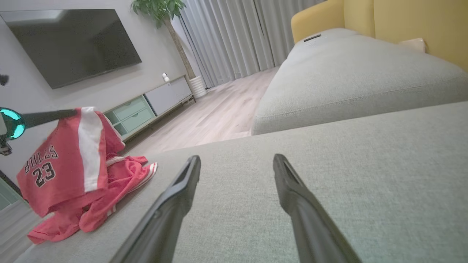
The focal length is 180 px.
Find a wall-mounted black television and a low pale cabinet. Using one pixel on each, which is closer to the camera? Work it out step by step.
Wall-mounted black television: at (69, 43), depth ≈ 183.7 cm
Low pale cabinet: at (154, 105), depth ≈ 239.4 cm
Depths: 183.7 < 239.4
Answer: wall-mounted black television
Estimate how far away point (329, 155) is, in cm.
22.9
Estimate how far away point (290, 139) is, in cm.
30.9
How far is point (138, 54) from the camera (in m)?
2.674
